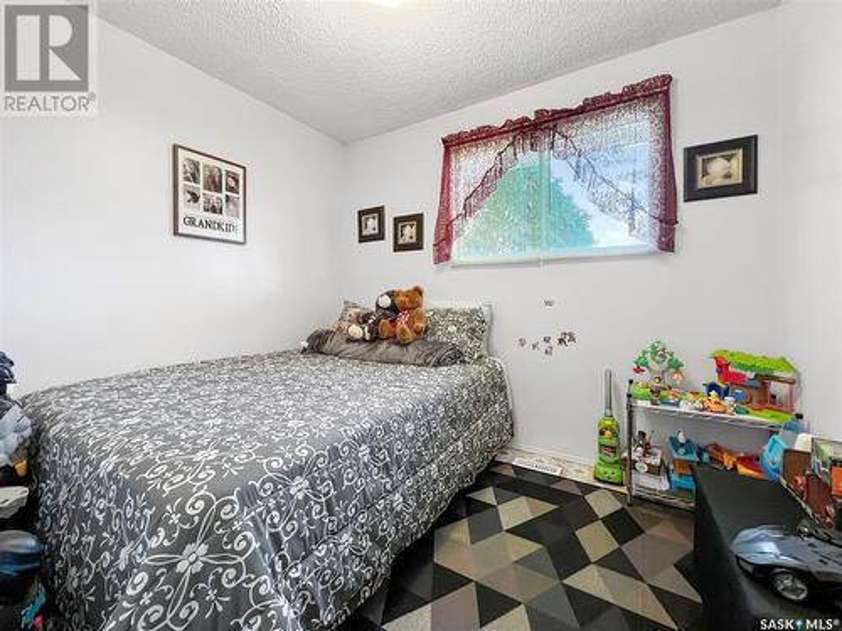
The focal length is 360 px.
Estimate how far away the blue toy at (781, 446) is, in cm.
132.8
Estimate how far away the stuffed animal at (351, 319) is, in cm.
271.9
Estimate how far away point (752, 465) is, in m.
1.637
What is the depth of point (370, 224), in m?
3.168
